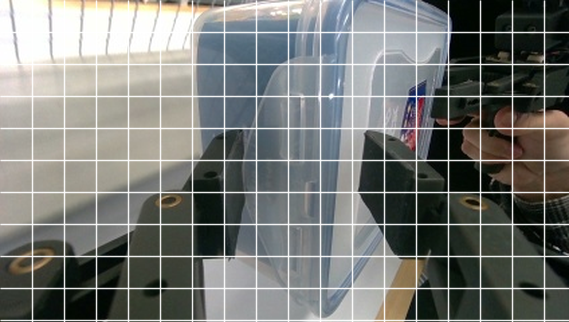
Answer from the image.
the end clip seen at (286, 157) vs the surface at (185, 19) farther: the surface at (185, 19)
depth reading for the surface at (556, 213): 30 centimeters
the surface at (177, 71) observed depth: 36 centimeters
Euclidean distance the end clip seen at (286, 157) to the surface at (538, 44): 26 centimeters
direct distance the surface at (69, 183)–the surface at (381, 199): 24 centimeters
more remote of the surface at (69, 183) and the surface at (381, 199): the surface at (69, 183)
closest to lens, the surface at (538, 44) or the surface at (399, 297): the surface at (538, 44)
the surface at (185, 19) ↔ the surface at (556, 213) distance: 52 centimeters
